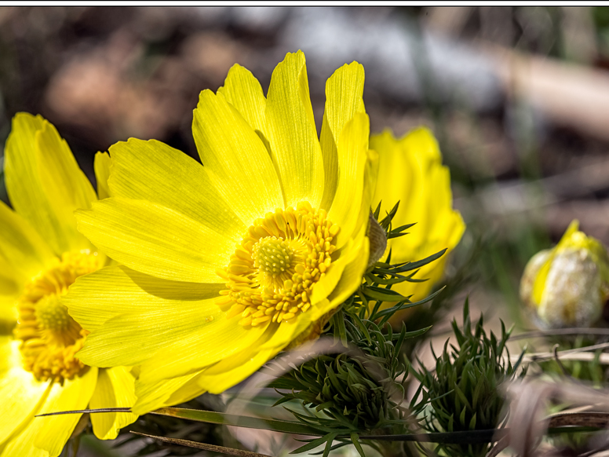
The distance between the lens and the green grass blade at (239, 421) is 12.5 cm.
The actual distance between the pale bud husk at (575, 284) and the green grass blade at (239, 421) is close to 6.2 cm.
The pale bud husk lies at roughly 15.3 cm from the camera.
